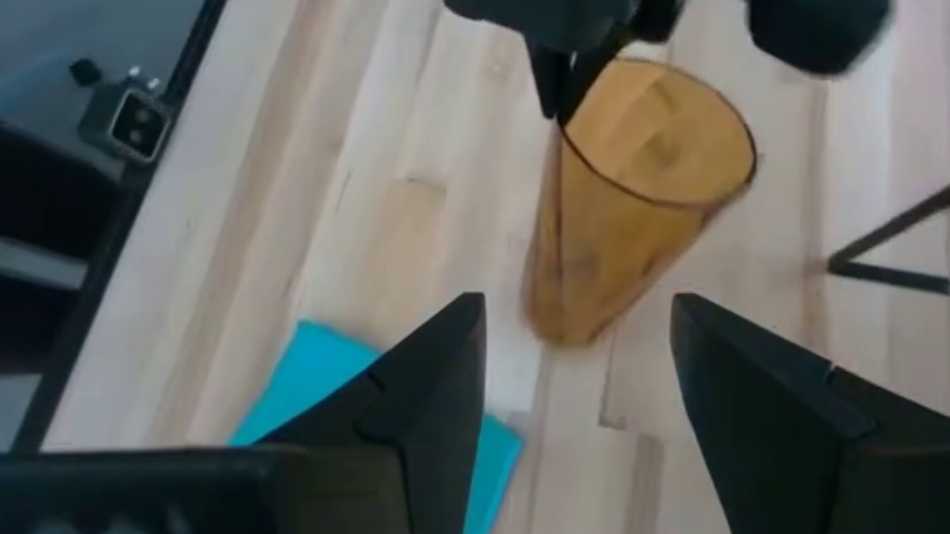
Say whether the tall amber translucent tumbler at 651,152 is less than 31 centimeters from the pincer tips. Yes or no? Yes.
